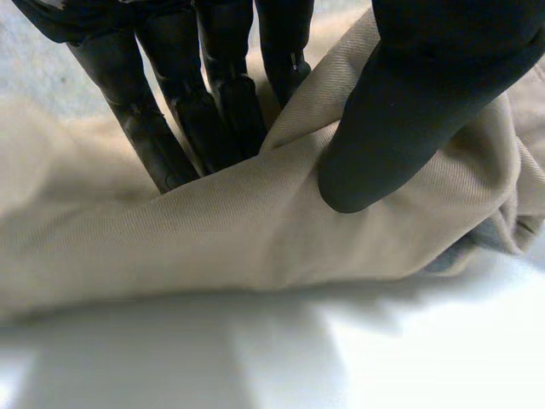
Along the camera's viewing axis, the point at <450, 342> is 31.6 cm out.
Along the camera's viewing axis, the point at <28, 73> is 51.2 cm out.
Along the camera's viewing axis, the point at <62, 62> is 52.0 cm out.
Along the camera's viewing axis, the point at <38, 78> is 51.8 cm out.
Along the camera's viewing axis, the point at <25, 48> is 50.1 cm out.
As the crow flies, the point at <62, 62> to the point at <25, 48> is 4.9 cm.
